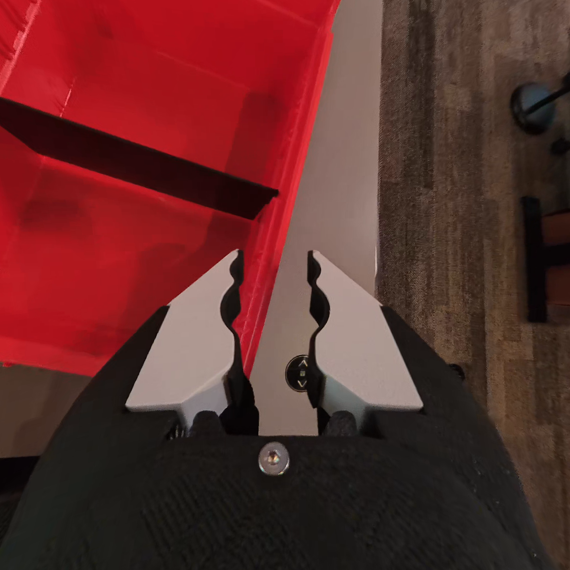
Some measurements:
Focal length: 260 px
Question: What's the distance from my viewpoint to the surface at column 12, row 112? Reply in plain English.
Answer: 14.8 centimeters.

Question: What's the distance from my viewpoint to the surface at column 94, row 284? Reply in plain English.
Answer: 21.4 centimeters.

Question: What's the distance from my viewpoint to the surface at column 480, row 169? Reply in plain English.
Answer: 117.8 centimeters.

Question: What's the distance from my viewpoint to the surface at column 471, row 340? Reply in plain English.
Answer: 111.6 centimeters.

